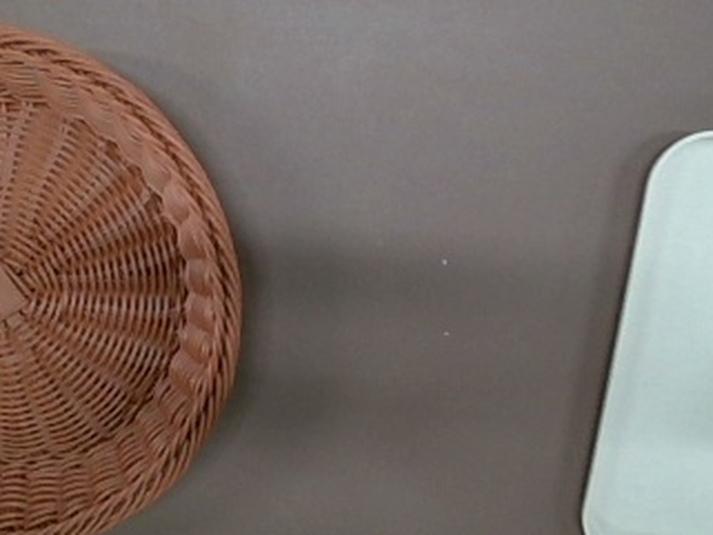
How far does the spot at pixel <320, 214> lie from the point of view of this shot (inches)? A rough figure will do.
approx. 20 in
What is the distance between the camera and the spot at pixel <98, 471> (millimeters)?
approx. 490 mm
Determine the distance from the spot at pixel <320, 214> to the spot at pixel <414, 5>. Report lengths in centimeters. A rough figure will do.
approx. 13 cm
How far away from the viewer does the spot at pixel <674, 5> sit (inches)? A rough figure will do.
approx. 19 in
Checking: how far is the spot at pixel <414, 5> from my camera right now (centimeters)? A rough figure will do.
approx. 48 cm
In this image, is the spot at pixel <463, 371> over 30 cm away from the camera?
yep
